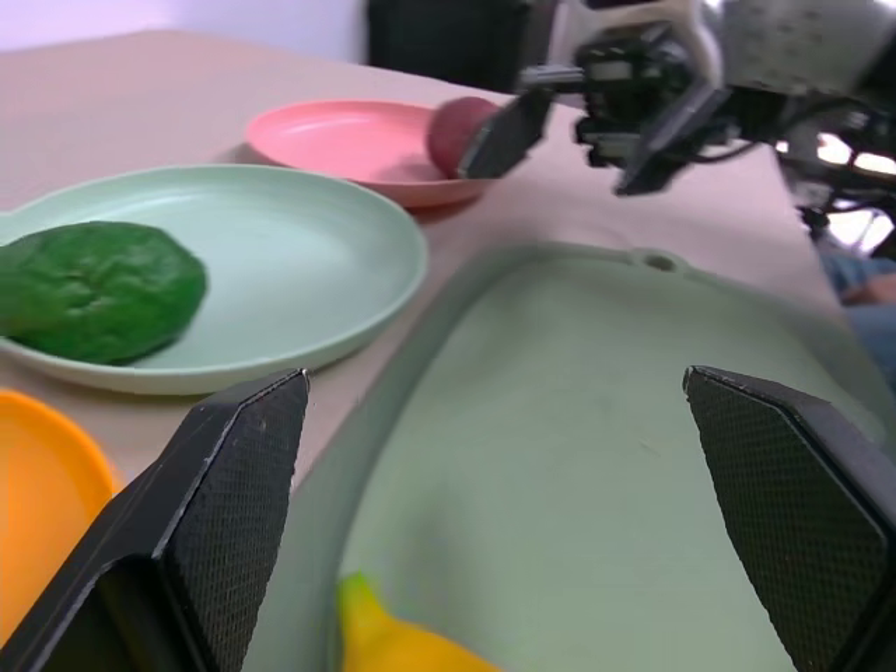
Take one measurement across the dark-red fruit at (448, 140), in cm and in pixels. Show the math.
Real size ≈ 5.3 cm
Opposite edges: (434, 164), (474, 97)
Size in the image = sqrt((474 - 434)^2 + (164 - 97)^2) = 78 px
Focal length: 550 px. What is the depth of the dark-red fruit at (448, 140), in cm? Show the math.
Depth = focal length * real size / size in the image = 550 * 5.3 / 78 = 37.4 cm
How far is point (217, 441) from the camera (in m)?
0.068
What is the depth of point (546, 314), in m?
0.271
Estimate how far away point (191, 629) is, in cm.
6.0
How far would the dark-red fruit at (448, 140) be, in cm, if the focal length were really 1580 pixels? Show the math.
Depth = focal length * real size / size in the image = 1580 * 5.3 / 78 = 107.4 cm
